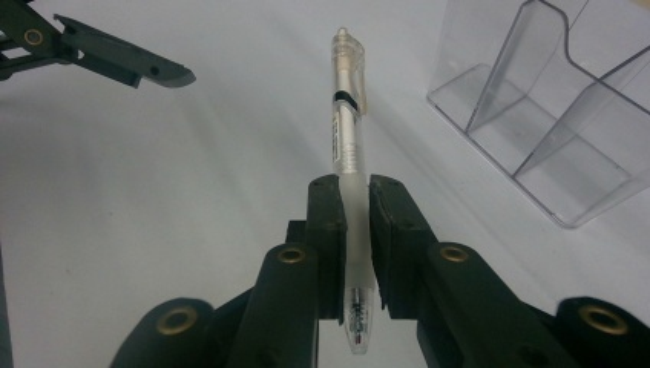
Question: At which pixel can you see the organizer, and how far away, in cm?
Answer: (552,115), 15.5 centimetres

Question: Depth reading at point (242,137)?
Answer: 24.6 centimetres.

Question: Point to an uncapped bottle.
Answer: I can't tell, because I don't see any uncapped bottle.

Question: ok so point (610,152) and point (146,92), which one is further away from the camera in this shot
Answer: Point (146,92).

